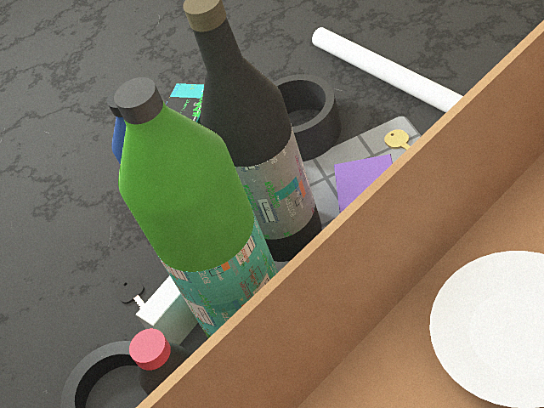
Input: Which is nearer in depth, the key at (397,139) or the plate at (521,329)? Answer in a sentence.
Output: Comparing the key at (397,139) and the plate at (521,329), the smaller distance from the camera belongs to the plate.
Input: How far apart are the plate at (521,329) and the bottle at (254,134) in real space, point to point? Answer in a sentence.
Output: The plate at (521,329) and the bottle at (254,134) are 28.4 centimeters apart.
Input: Tell me the distance from the viewpoint to the bottle at (254,134). Answer in a sentence.
Output: Along the camera's viewing axis, the bottle at (254,134) is 64.5 centimeters out.
Input: Find the depth of the surface at (54,249). Answer in a sentence.
Output: The surface at (54,249) is at a depth of 87.6 centimeters.
Input: Please report the distance between the lens and the surface at (217,368). Answer in a sentence.
Output: Relative to the camera, the surface at (217,368) sits at a depth of 55.9 centimeters.
